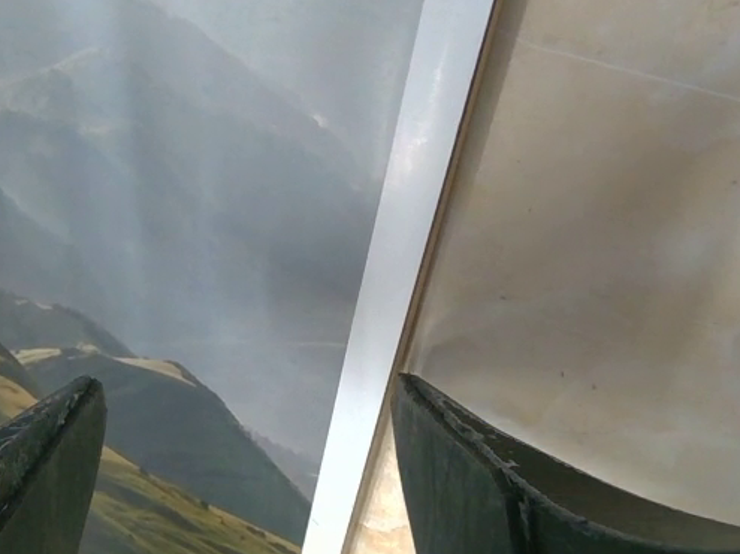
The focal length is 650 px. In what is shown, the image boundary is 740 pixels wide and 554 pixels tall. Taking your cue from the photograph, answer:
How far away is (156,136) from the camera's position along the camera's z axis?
0.163 meters

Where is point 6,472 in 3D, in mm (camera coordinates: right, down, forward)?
(-50, 27, 82)

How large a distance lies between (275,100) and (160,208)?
0.052m

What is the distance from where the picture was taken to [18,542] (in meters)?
0.086

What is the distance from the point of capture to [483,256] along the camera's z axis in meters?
0.134

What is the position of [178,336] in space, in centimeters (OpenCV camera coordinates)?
(-5.8, 1.8, 18.9)

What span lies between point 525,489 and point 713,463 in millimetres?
60

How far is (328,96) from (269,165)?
2.3 centimetres

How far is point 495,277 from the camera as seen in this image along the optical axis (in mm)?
134

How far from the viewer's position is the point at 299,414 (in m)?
0.176

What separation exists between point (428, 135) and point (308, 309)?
54mm

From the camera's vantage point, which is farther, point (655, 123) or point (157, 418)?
point (157, 418)

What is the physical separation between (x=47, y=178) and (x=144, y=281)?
48mm

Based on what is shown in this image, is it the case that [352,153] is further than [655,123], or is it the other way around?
[352,153]

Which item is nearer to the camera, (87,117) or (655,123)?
(655,123)

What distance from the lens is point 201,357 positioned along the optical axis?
0.615ft

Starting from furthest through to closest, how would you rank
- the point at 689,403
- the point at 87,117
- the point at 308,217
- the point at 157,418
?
the point at 157,418 > the point at 87,117 > the point at 308,217 > the point at 689,403

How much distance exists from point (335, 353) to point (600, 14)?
3.59 inches

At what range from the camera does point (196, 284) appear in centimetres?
17.6

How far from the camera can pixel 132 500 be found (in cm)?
24.3

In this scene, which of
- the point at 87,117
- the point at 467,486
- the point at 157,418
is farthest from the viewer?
the point at 157,418

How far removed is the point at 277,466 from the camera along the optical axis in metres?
0.189

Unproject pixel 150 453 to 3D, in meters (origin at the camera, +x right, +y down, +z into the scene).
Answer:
(-0.079, 0.064, 0.223)
